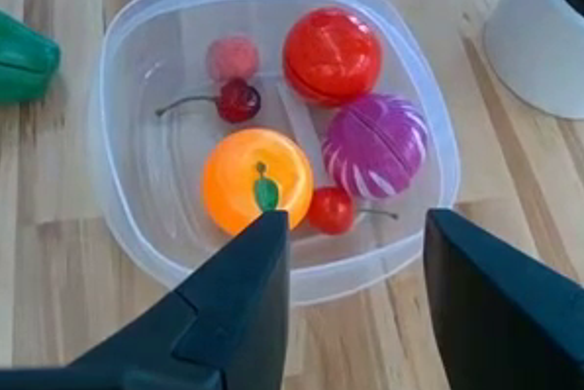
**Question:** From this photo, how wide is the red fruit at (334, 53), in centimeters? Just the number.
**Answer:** 5.0

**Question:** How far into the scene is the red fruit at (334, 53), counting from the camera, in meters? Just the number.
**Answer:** 0.318

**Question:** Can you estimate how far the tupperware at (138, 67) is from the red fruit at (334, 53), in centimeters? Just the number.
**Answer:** 11.5

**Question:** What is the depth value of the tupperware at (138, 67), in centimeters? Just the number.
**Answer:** 35.8

